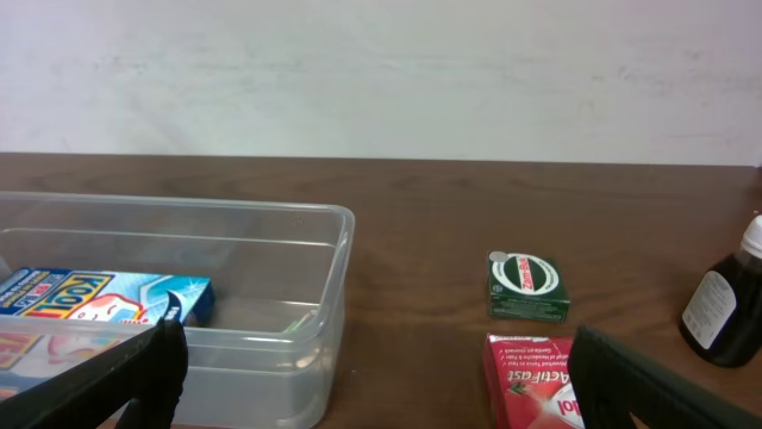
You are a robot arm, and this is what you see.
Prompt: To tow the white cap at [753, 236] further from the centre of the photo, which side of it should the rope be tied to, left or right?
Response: right

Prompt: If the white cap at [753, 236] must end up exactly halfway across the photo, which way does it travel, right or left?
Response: left

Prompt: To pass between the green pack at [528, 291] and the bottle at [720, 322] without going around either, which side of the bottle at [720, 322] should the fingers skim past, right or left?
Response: left

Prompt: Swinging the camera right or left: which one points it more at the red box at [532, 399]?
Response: right

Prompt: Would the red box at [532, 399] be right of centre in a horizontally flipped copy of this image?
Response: no

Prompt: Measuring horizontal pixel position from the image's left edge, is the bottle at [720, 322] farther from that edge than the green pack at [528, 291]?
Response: yes

